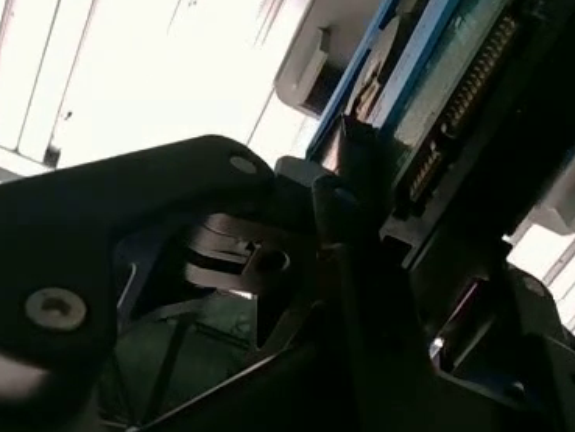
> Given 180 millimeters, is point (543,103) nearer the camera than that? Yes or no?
Yes.
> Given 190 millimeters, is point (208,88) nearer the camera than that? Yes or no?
No.
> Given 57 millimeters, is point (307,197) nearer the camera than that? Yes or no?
No.
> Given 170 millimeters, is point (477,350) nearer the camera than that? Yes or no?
Yes.
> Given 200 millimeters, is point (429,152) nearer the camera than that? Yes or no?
Yes.
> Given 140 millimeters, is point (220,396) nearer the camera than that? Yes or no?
Yes.
